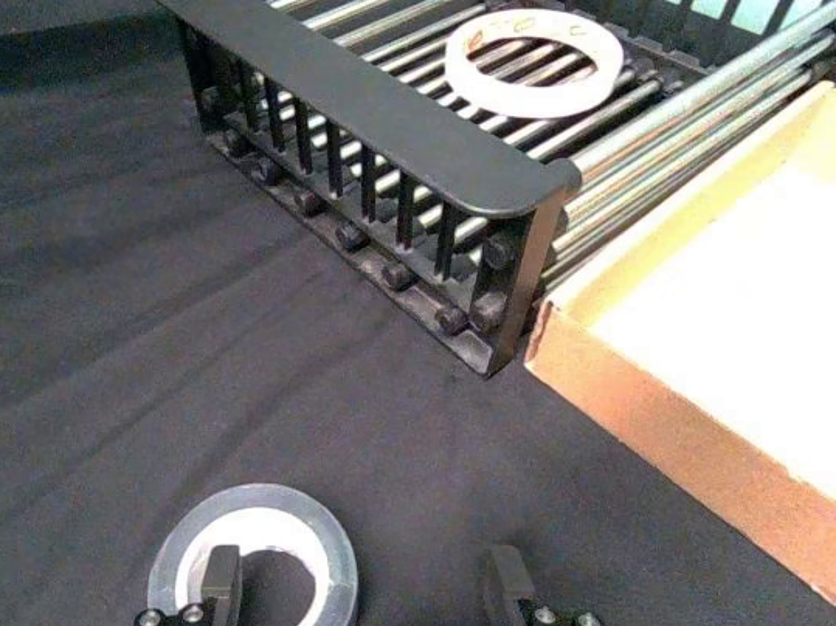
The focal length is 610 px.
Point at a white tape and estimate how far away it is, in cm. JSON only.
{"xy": [523, 101], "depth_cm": 31.0}
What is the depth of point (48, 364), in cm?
25.4
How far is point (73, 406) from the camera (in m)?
0.241
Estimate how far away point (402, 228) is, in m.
0.247
